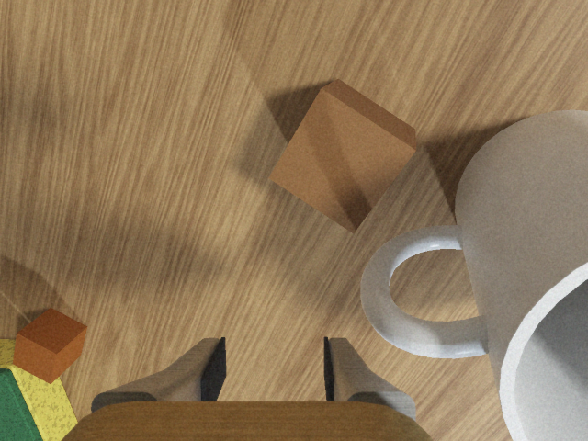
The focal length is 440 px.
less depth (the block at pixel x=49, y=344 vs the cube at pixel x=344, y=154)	The cube.
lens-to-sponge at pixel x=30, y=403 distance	288mm.
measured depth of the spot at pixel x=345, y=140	159mm.
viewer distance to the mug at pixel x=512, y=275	104mm.
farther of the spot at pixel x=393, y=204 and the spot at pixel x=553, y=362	The spot at pixel x=393, y=204.
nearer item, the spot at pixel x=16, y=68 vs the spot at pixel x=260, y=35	The spot at pixel x=260, y=35.
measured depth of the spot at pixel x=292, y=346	252mm.
